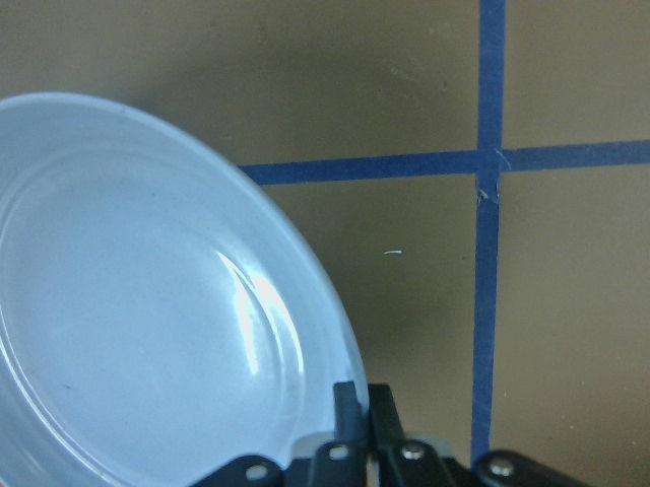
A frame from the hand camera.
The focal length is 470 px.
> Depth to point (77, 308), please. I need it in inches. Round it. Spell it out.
seven inches
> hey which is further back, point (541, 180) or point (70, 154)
point (541, 180)
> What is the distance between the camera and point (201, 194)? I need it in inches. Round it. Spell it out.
seven inches
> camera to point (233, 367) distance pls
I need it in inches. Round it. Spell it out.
seven inches
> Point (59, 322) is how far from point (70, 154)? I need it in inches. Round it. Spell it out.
three inches
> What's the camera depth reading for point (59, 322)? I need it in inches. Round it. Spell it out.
seven inches
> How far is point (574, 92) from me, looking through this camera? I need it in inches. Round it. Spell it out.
eight inches
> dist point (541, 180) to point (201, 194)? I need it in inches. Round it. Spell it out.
six inches
